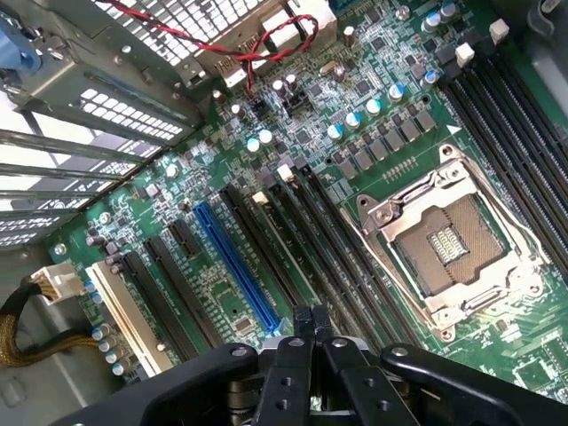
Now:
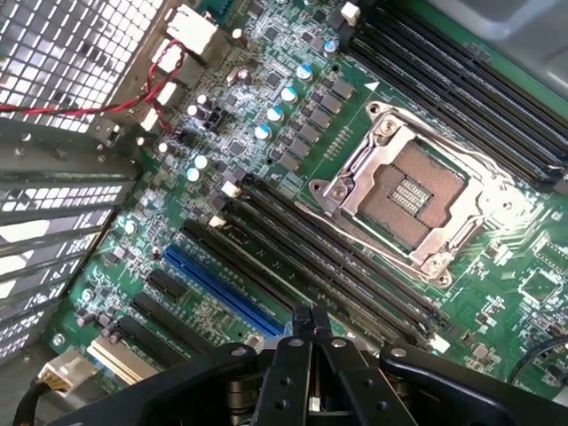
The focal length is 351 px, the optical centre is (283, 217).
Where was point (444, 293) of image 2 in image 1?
[442, 346]
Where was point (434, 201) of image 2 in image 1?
[468, 258]
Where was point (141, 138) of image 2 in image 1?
[218, 92]
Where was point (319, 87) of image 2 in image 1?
[403, 111]
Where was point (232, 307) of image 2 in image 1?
[239, 282]
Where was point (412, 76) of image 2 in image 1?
[494, 135]
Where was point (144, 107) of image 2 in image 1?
[233, 64]
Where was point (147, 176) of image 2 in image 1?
[207, 129]
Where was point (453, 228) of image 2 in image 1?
[475, 290]
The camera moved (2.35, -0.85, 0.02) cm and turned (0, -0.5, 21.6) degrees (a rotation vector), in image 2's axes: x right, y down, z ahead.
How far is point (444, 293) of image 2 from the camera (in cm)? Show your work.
Same point in image 1: (442, 346)
Lens distortion: small
Without the rotation = (442, 346) rotated by (0, 0.5, -21.6) degrees = (482, 278)
Shift in x = 482 - 444 = 38 px
Pixels from centre = 482 - 283 = 199 px
Depth = (focal length * move right - pixels from centre * move ahead) / shift = (351 * 2.35 - 199 * 0.02) / 38 = (824.85 - 3.98) / 38 = 820.87 / 38 = 21.6 cm
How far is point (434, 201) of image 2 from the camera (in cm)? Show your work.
Same point in image 1: (468, 258)
Lens distortion: small
Without the rotation = (468, 258) rotated by (0, 0.5, -21.6) degrees = (474, 186)
Shift in x = 474 - 434 = 40 px
Pixels from centre = 474 - 283 = 191 px
Depth = (focal length * move right - pixels from centre * move ahead) / shift = (351 * 2.35 - 191 * 0.02) / 40 = (824.85 - 3.82) / 40 = 821.03 / 40 = 20.5 cm
